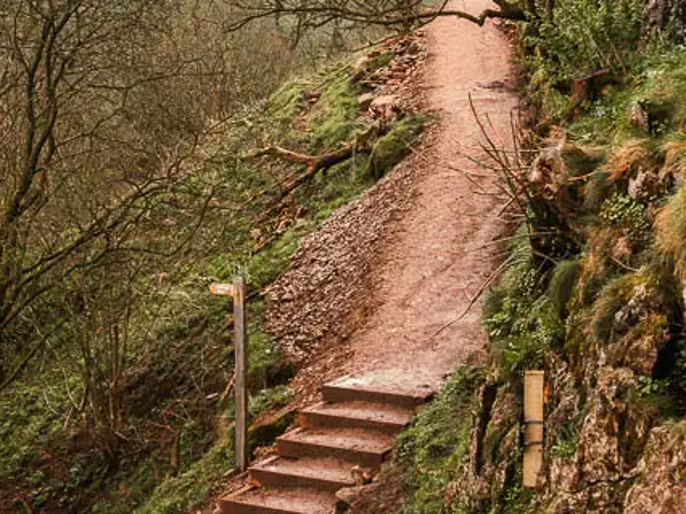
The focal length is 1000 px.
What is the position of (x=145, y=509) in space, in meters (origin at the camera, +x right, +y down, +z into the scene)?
(-2.15, 2.72, 11.38)

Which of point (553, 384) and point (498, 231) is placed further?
point (498, 231)

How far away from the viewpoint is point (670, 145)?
19.9 ft

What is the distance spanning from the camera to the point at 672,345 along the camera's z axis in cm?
538

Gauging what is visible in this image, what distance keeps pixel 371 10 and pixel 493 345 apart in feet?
20.5

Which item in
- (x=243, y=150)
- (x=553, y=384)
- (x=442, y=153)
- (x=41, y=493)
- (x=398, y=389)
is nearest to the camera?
(x=553, y=384)

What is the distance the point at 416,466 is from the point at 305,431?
6.41ft

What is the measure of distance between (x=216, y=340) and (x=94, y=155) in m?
3.07

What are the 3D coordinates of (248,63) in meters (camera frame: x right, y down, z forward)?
(-2.33, -4.80, 24.37)

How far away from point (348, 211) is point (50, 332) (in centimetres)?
527

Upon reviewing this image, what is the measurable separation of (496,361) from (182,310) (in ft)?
25.9

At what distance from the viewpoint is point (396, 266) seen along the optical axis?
13.5m

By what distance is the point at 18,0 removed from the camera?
10.7 meters

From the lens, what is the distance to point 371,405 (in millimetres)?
10668

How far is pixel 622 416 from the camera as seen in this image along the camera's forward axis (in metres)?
5.45

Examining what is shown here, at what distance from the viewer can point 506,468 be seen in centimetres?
694

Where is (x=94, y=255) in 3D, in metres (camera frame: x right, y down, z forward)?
(-2.91, -0.04, 11.83)

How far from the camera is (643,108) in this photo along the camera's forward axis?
22.7 feet

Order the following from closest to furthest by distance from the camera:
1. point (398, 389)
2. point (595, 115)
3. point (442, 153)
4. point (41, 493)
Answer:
1. point (595, 115)
2. point (398, 389)
3. point (41, 493)
4. point (442, 153)

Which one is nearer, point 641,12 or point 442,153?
point 641,12

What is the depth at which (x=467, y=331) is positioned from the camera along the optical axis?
11.8 metres

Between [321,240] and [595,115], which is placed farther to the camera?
[321,240]

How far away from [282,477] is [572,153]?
14.4ft
